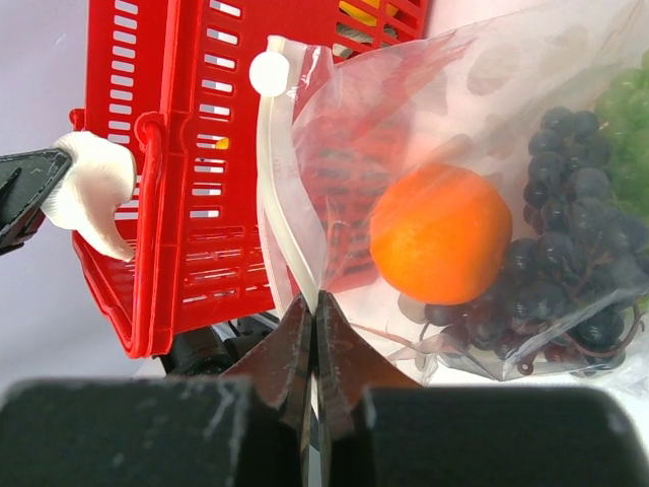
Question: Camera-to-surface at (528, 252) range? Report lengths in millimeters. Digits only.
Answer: 236

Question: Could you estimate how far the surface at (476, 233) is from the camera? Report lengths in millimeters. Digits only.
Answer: 222

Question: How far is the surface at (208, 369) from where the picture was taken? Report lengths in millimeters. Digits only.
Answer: 529

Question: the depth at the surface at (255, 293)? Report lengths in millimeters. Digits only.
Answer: 335

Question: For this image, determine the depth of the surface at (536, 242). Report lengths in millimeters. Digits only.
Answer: 236

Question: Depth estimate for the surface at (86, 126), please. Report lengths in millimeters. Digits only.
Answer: 472

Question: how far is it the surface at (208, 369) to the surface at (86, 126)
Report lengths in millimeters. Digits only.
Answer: 309

